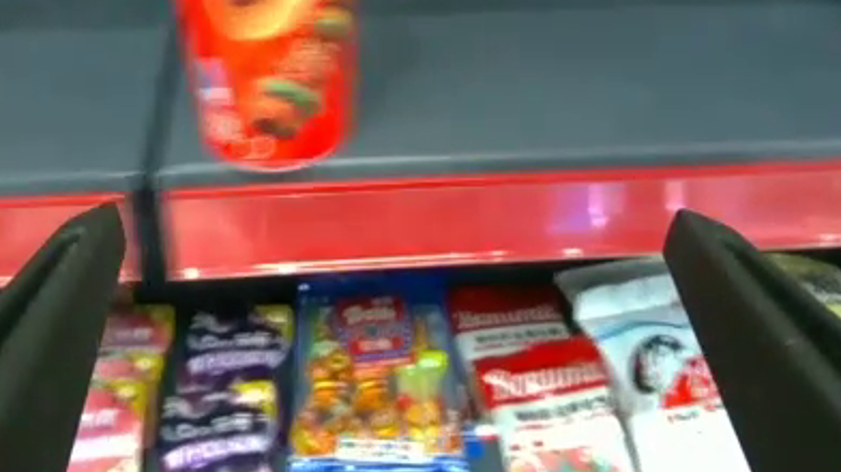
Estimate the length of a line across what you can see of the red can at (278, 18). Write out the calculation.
Physical size ~ 6.4 cm
Edge pixels: (181, 18), (352, 18)
Size in pixels = 352 - 181 = 171 px
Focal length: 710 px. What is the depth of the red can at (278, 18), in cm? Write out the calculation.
Distance from the camera = focal length * physical size / size in pixels = 710 * 6.4 / 171 = 26.6 cm
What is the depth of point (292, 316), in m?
0.72
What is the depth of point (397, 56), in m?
0.36
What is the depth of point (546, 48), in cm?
37.3
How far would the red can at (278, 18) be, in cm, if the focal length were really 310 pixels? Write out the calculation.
Distance from the camera = focal length * physical size / size in pixels = 310 * 6.4 / 171 = 11.6 cm
